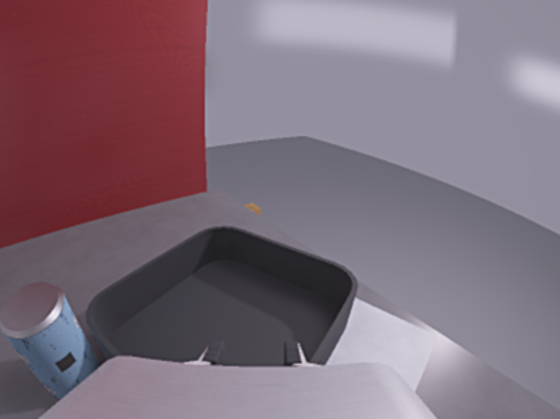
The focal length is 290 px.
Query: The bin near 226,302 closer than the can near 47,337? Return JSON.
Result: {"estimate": false}
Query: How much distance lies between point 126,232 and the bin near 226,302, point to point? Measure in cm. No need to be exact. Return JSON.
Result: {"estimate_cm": 28}
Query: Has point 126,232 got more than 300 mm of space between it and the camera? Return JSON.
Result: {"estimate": true}
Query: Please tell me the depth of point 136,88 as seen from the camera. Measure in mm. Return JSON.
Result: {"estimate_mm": 576}
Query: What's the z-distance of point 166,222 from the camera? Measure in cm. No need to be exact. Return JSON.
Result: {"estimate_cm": 54}
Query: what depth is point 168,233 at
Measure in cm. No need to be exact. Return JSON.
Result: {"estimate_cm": 51}
